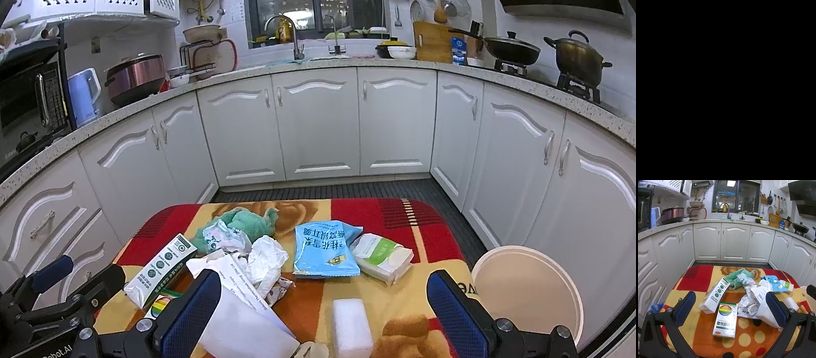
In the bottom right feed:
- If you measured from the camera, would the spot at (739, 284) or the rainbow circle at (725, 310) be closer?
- The rainbow circle at (725, 310)
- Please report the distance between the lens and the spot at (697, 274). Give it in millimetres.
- 367 millimetres
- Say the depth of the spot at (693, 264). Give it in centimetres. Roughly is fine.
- 140 centimetres
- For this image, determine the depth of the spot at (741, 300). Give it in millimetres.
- 236 millimetres
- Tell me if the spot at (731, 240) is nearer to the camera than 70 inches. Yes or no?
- Yes
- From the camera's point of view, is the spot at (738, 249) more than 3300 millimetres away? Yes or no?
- No
